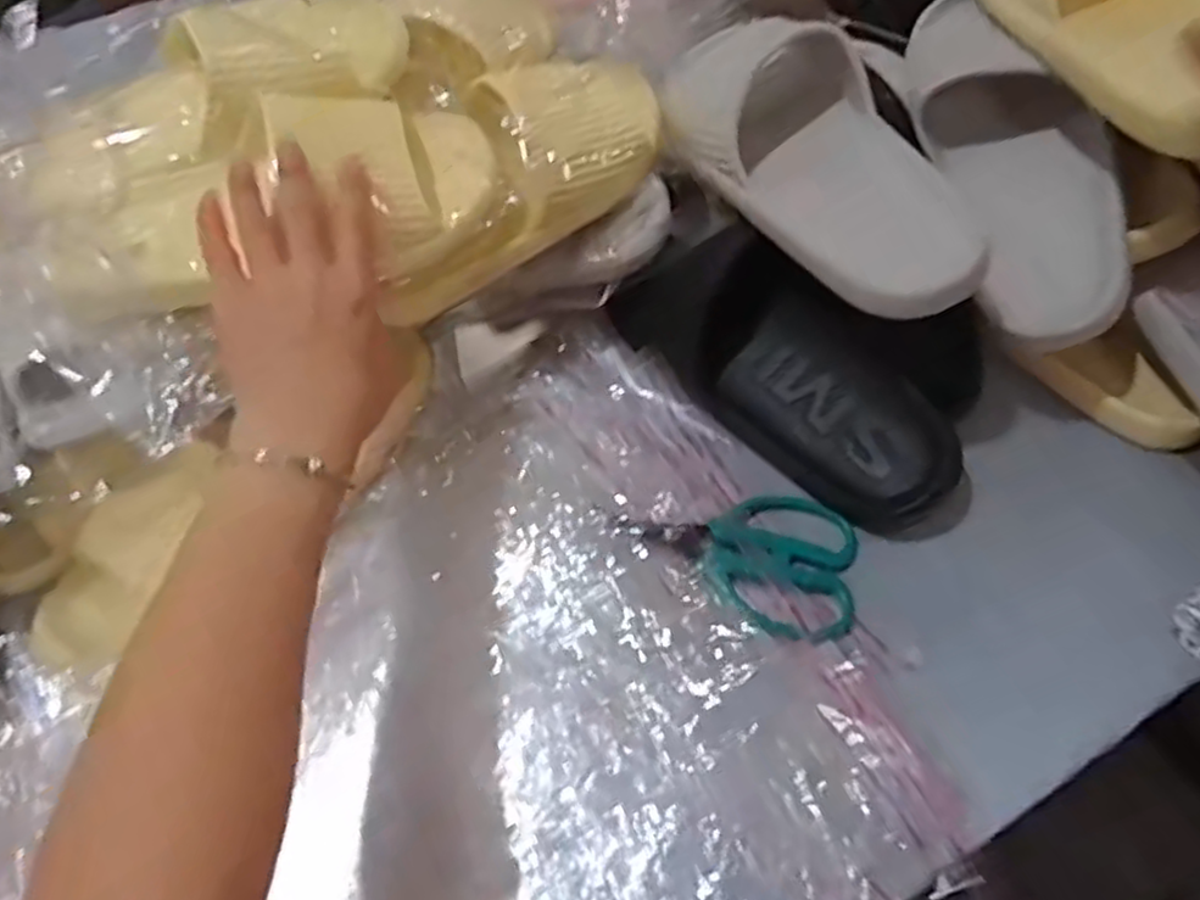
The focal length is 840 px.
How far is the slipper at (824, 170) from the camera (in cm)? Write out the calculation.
Edge pixels: (719, 32), (922, 318)
Actual size across the line of sight: about 20.5 cm
Size in the image = sqrt((922 - 719)^2 + (318 - 32)^2) = 351 px
Distance = focal length * actual size / size in the image = 840 * 20.5 / 351 = 49.1 cm
